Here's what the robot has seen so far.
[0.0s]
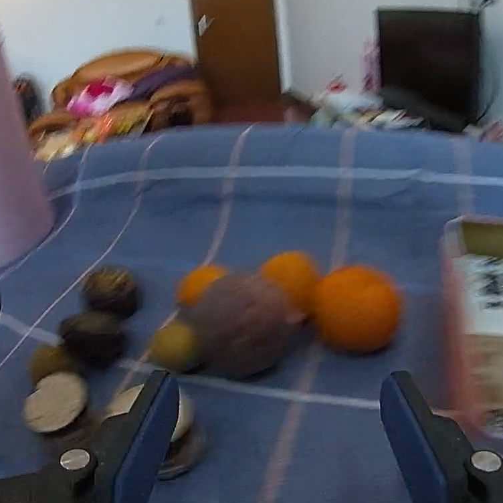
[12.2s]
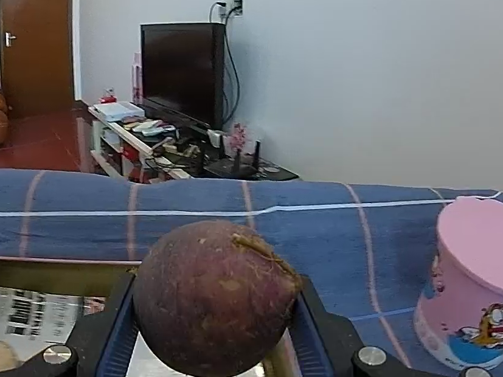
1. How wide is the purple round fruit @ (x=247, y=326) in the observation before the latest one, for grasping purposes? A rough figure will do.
Around 2 inches across.
